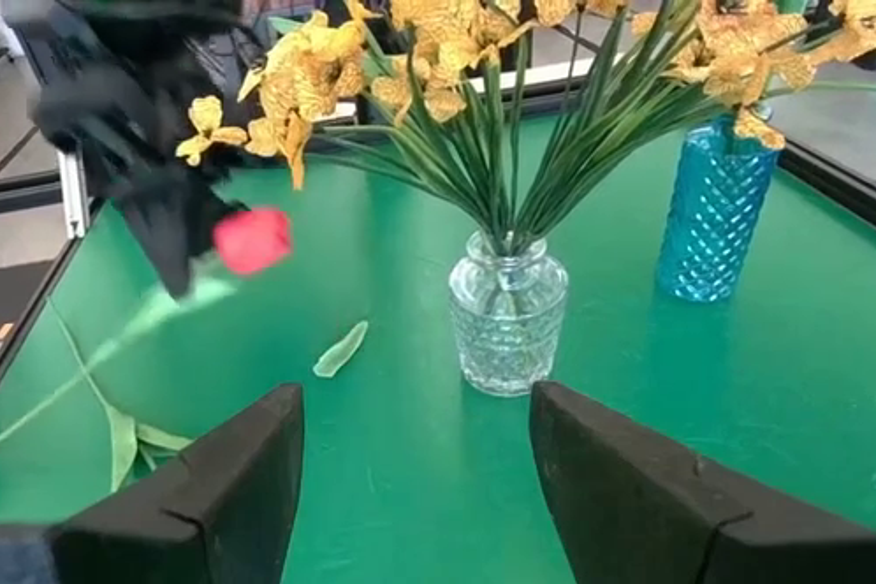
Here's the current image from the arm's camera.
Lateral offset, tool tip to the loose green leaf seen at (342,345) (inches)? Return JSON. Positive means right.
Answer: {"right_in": -1.0}
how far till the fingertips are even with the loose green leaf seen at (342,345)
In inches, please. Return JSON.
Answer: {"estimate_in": 12.2}
